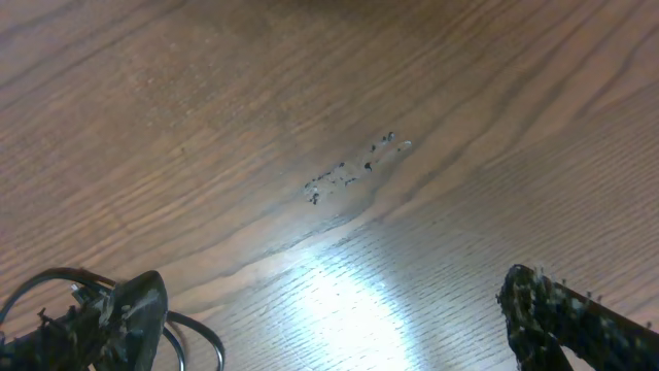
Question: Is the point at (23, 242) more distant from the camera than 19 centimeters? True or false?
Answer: true

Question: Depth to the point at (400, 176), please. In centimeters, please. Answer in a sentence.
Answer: I'd say 23.4 centimeters.

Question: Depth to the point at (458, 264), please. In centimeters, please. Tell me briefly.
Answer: Roughly 24.8 centimeters.

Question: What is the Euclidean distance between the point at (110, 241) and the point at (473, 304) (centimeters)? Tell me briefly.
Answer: Straight line: 27.5 centimeters.

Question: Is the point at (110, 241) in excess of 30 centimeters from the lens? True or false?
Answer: false

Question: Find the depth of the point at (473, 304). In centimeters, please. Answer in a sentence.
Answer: Its depth is about 25.4 centimeters.

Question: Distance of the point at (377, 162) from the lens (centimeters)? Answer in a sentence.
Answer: I'd say 23.2 centimeters.

